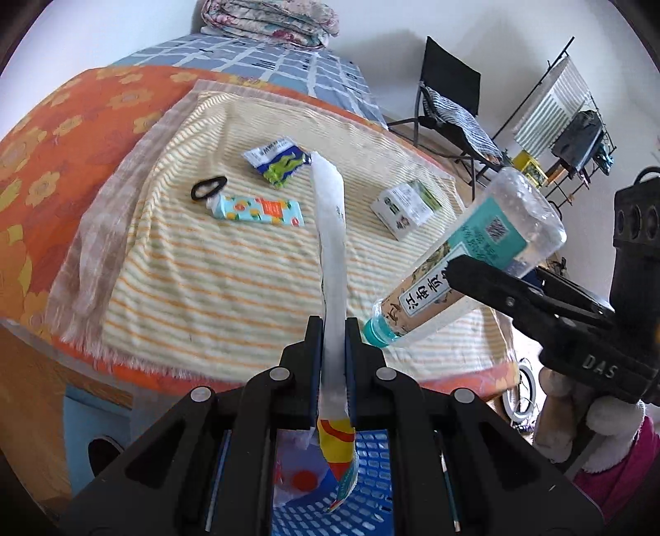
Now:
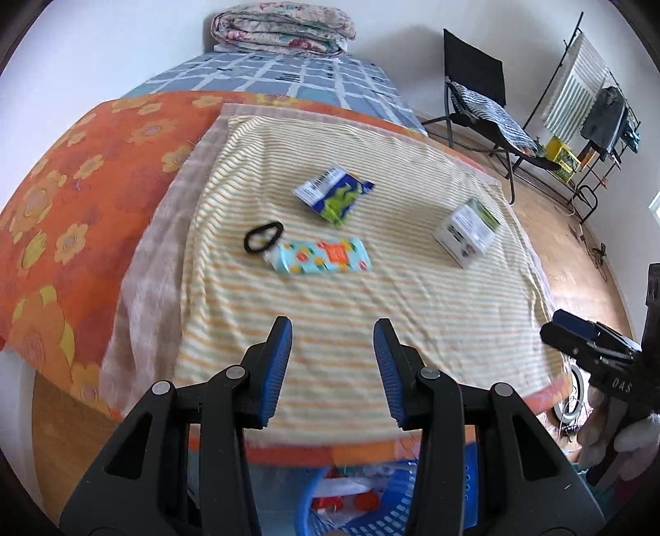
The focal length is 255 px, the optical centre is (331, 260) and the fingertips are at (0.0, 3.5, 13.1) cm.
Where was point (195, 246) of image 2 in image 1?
[149, 191]
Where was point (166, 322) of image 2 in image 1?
[112, 253]
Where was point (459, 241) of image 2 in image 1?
[395, 213]
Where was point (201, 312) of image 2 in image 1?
[144, 244]
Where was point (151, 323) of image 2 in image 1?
[99, 252]
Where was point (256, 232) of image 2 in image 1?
[203, 184]
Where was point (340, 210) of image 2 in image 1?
[282, 174]
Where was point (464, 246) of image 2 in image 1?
[399, 218]
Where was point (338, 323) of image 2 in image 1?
[264, 267]
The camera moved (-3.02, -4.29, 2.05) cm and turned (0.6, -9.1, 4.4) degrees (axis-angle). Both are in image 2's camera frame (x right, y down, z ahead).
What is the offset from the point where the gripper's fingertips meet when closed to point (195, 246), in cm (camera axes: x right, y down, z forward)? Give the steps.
Match in image 1: (149, 191)
Lens distortion: too large to triangulate
Depth ≈ 21.4 cm
Right of the camera ≈ -12.7 cm
Down from the camera ≈ -1.3 cm
Offset = (right, down, depth) − fingertips = (-12.7, -1.3, 21.4) − (0.0, 3.5, 13.1) = (-12.7, -4.8, 8.3) cm
Would the fingertips close on that exact spot? no
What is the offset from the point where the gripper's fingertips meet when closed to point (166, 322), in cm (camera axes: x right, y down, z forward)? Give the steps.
Match in image 1: (112, 253)
Lens distortion: too large to triangulate
Depth ≈ 17.0 cm
Right of the camera ≈ -13.4 cm
Down from the camera ≈ 5.0 cm
Offset = (right, down, depth) − fingertips = (-13.4, 5.0, 17.0) − (0.0, 3.5, 13.1) = (-13.4, 1.5, 3.9) cm
Would the fingertips close on that exact spot? no
